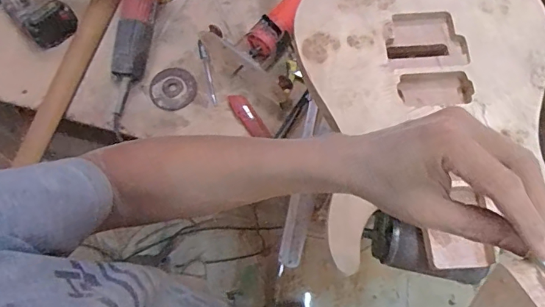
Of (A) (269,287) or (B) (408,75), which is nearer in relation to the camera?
(B) (408,75)

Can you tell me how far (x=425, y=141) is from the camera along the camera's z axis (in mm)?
274

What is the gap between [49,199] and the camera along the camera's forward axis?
322 mm

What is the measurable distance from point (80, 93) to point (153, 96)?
0.136 m

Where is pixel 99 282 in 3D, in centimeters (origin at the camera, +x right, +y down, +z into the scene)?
(-13.0, 9.7, 33.4)

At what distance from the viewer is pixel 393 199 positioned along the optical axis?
293 millimetres

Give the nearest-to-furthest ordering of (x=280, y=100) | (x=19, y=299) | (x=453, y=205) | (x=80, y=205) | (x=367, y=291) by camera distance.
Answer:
1. (x=19, y=299)
2. (x=453, y=205)
3. (x=80, y=205)
4. (x=280, y=100)
5. (x=367, y=291)

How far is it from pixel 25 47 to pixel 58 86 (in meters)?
0.114

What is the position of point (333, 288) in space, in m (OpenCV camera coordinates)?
(0.191, 0.426, 1.396)

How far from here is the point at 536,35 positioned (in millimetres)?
513

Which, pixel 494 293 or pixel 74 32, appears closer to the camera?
pixel 494 293

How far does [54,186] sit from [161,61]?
1.874 ft

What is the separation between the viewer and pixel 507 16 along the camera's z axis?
521 mm

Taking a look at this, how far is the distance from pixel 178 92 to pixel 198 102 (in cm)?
4.5

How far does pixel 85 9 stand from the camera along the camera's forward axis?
0.901 metres

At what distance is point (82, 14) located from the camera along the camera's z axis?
0.905 m

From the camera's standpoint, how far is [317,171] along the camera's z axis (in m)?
0.326

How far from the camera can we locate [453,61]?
0.508 metres

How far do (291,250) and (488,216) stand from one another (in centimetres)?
50.9

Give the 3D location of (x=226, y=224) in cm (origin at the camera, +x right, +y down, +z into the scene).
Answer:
(-15.0, 23.3, 144.4)

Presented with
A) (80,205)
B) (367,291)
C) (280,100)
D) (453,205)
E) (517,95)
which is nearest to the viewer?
(453,205)

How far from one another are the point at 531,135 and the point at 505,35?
0.408ft
